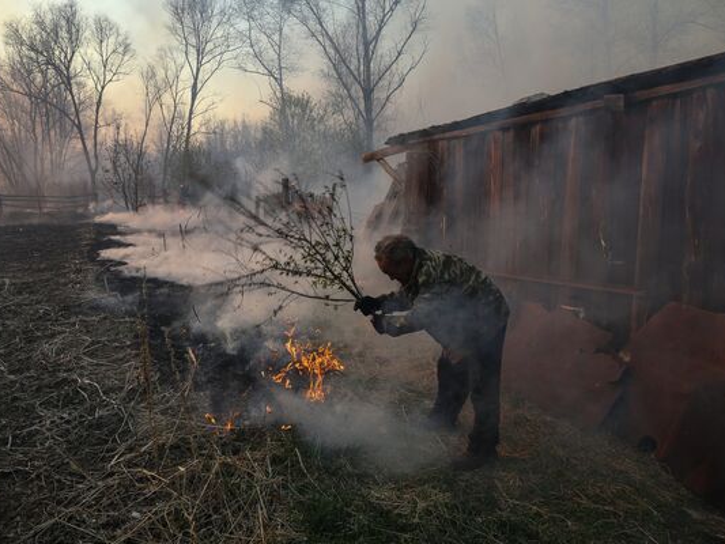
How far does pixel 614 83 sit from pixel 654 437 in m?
3.60

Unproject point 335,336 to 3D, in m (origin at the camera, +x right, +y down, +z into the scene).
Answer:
(-0.43, 1.00, 7.04)

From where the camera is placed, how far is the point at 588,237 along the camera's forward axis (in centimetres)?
554

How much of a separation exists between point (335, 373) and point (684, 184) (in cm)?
424

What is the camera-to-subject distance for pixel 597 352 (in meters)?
4.87

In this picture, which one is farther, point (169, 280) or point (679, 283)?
point (169, 280)

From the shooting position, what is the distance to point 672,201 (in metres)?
4.73

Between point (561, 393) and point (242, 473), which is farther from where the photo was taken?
point (561, 393)

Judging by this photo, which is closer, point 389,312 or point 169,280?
point 389,312

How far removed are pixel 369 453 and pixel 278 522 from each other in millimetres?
1091

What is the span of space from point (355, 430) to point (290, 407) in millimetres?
725

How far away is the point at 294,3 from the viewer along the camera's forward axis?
88.9ft

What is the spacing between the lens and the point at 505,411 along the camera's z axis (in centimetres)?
484

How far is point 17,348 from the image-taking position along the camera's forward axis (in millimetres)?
5879

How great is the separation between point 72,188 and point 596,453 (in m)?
46.5

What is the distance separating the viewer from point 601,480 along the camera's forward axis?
3.61 m

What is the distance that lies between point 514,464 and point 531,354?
1783 millimetres

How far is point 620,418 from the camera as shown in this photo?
4374mm

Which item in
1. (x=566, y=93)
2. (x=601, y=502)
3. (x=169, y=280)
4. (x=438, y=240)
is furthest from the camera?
(x=169, y=280)

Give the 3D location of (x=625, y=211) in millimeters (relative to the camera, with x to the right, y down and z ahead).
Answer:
(2910, -673, 5143)

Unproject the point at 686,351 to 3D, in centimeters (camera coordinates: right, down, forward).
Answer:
(284, 70, 409)

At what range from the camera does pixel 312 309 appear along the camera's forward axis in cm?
806

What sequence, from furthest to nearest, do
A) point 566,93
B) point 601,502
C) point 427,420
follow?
point 566,93 → point 427,420 → point 601,502
